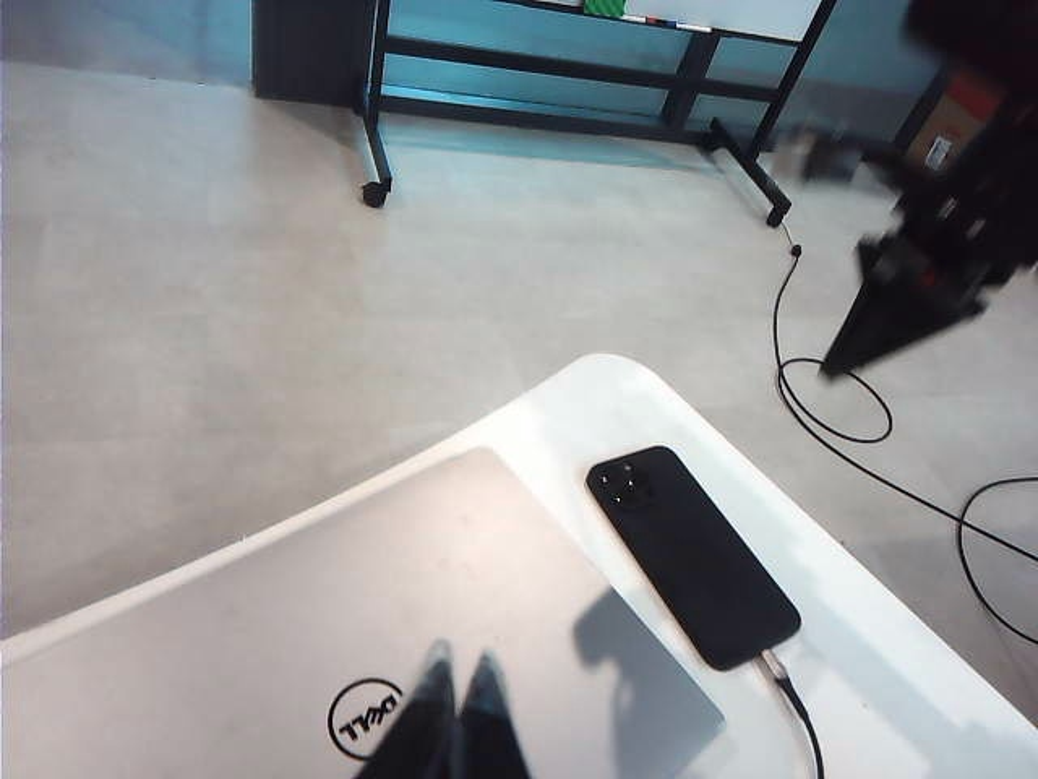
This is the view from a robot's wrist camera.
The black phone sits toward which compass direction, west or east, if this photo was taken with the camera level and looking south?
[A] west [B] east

A

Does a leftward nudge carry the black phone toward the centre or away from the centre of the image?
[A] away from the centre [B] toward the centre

B

